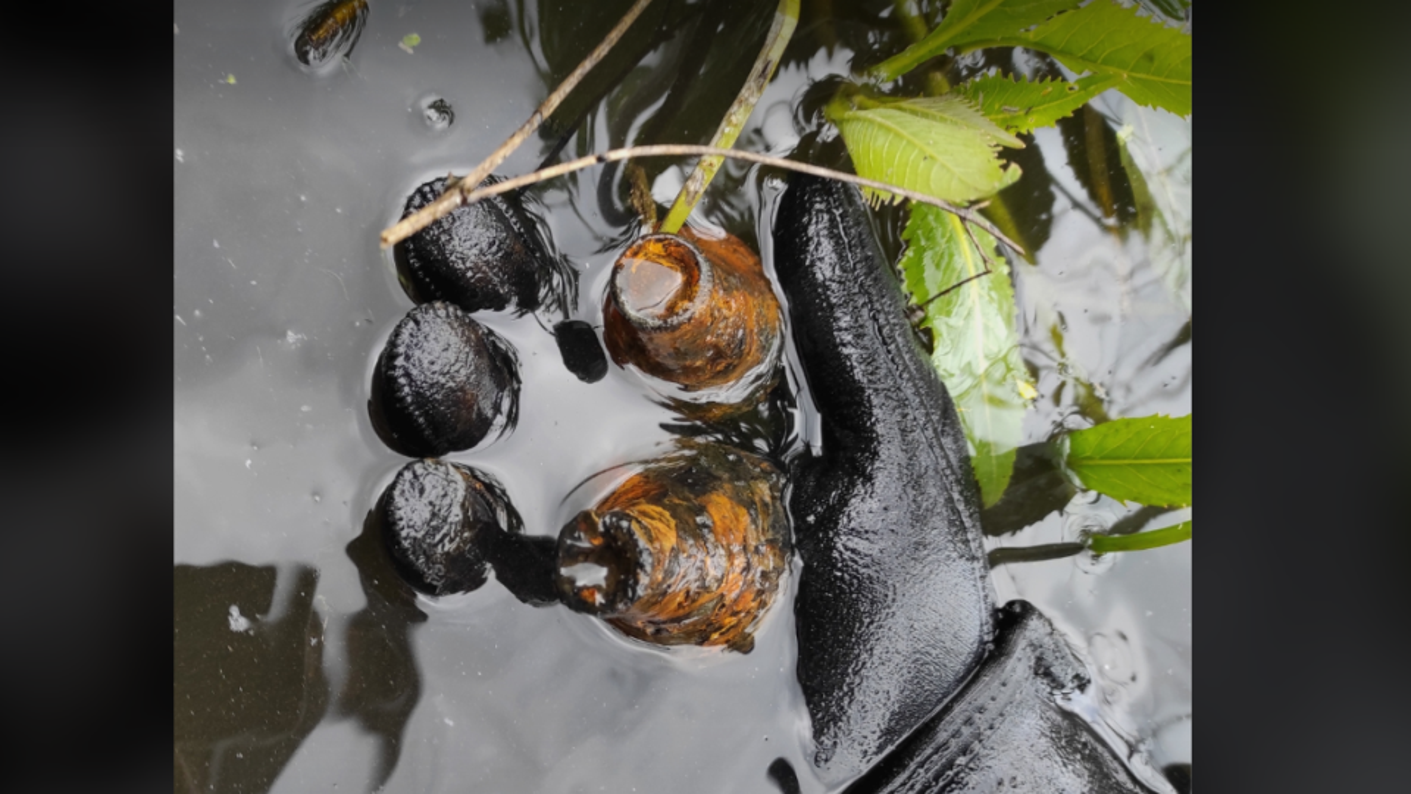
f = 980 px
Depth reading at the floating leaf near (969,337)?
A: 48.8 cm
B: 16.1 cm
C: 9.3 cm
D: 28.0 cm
D

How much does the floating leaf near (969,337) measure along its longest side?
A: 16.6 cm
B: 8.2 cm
B

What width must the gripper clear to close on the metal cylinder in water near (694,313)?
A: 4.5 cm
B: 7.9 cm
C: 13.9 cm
A

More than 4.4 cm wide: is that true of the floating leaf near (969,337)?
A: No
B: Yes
A

